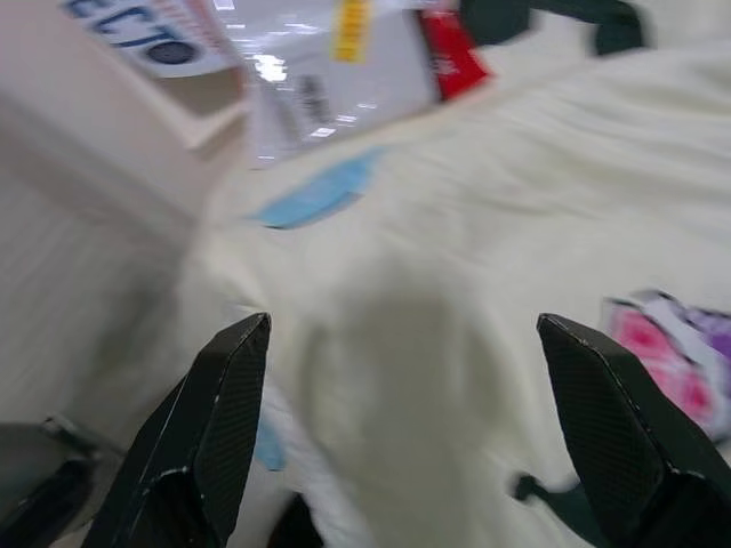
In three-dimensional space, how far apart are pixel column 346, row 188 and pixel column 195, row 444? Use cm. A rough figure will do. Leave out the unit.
25
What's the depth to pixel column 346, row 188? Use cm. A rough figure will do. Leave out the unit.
31
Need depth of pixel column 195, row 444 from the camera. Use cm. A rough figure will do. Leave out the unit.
7
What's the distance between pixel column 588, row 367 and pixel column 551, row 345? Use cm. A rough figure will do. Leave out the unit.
2
